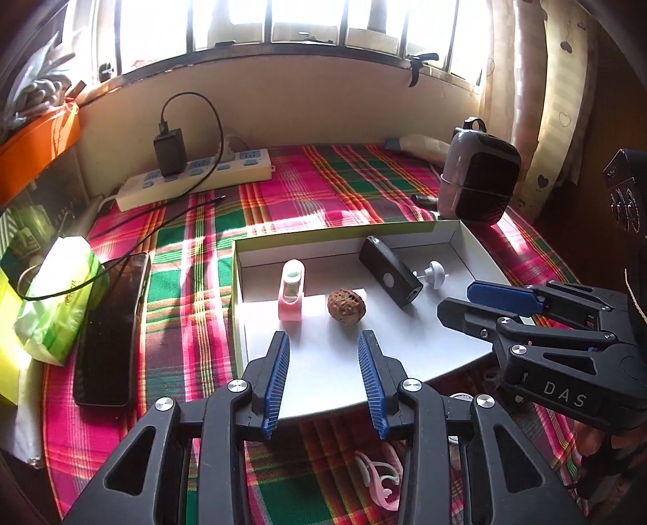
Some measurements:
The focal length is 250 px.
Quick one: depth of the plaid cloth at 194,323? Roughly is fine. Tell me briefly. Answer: 0.18 m.
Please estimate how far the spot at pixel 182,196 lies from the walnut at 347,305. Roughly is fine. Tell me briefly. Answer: It comes to 0.29 m.
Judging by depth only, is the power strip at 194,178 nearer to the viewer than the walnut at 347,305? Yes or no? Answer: No
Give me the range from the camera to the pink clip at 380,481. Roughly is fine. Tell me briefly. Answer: Looks like 0.11 m.
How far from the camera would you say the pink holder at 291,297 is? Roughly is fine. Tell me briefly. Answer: I'd say 0.18 m.
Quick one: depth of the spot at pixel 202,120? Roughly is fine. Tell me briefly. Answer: About 0.34 m from the camera.
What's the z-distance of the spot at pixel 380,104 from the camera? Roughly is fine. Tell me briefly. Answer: Roughly 0.43 m.
